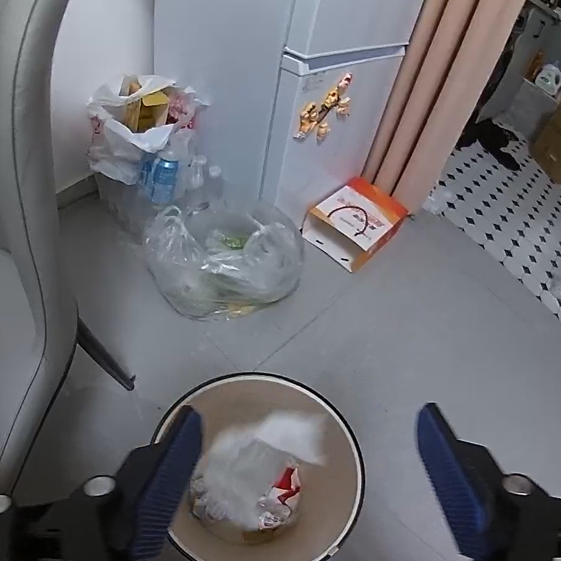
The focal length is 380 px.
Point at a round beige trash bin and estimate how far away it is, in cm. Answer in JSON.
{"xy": [226, 401], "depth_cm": 47.6}
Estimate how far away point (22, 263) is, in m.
0.304
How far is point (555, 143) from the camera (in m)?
1.812
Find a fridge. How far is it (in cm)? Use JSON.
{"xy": [268, 5], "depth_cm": 55.3}
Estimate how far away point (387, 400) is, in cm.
92.7
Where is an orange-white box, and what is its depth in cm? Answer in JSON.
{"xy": [357, 218], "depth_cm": 108.3}
